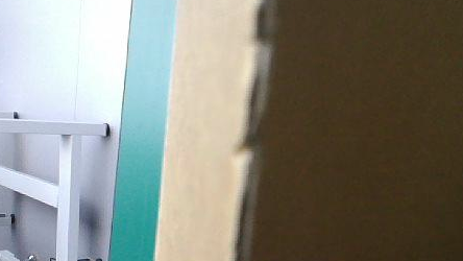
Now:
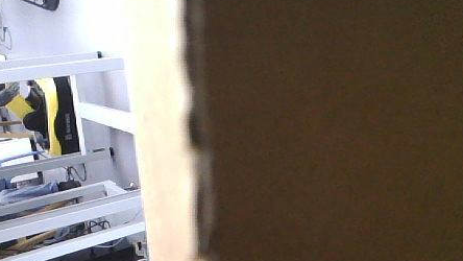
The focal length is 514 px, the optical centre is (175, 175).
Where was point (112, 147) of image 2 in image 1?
[14, 214]
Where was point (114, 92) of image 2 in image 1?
[26, 157]
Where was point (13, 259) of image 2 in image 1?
out of view
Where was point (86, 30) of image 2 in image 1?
[4, 90]
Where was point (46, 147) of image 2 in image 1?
out of view
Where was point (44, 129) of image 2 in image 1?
out of view
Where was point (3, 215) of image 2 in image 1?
out of view
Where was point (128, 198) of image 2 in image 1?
out of view
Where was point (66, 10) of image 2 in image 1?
out of view
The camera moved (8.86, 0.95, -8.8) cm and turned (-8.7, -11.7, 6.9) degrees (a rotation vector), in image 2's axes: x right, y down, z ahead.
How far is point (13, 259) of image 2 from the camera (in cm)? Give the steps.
In image 1: out of view, so can't triangulate
Depth ≈ 196.2 cm
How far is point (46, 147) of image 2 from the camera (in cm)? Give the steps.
In image 1: out of view, so can't triangulate
Depth ≈ 368.8 cm
